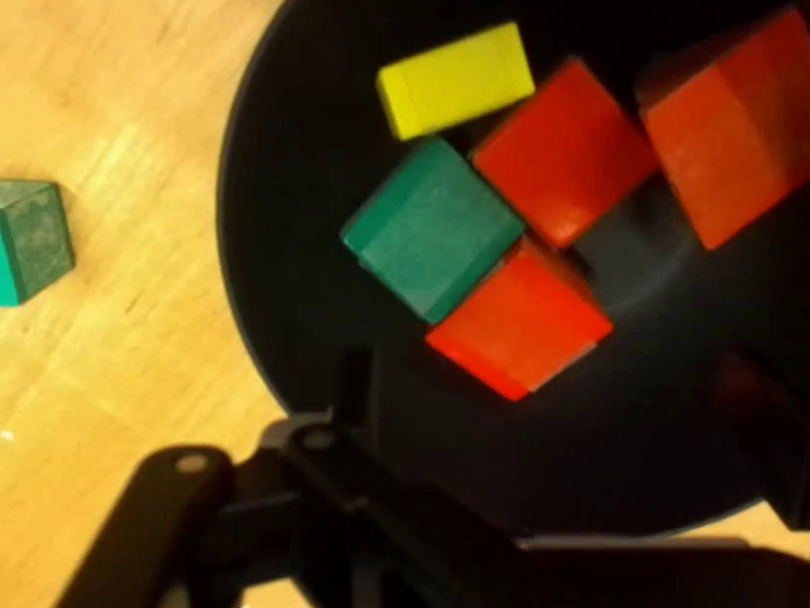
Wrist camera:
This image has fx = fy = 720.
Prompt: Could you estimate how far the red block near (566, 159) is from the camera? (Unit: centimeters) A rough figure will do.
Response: 19 centimeters

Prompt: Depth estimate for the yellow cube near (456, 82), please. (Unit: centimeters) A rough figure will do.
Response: 17 centimeters

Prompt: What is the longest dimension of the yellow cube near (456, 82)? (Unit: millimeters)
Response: 34 millimeters

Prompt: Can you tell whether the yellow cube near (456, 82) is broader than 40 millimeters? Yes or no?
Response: No

